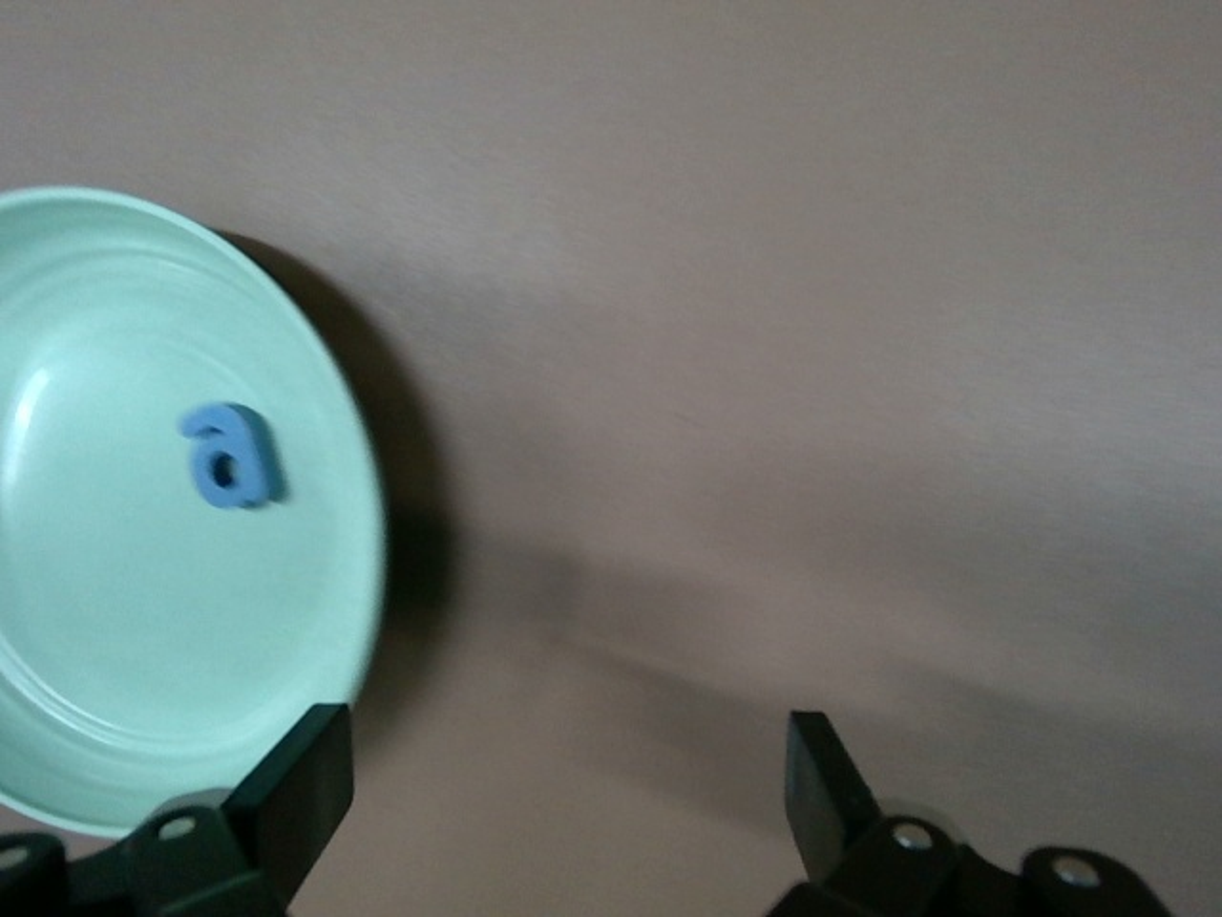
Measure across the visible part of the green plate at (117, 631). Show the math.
Real span ≈ 17.9 cm
Edges: (193, 222), (193, 789)
Span in pixels = 789 - 222 = 567 px
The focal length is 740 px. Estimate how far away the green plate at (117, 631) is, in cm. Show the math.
Distance from the camera = focal length * real span / span in pixels = 740 * 17.9 / 567 = 23.4 cm
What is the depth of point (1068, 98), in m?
0.189
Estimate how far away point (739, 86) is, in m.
0.203
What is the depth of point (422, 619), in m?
0.235
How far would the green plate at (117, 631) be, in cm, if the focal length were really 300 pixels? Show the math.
Distance from the camera = focal length * real span / span in pixels = 300 * 17.9 / 567 = 9.5 cm
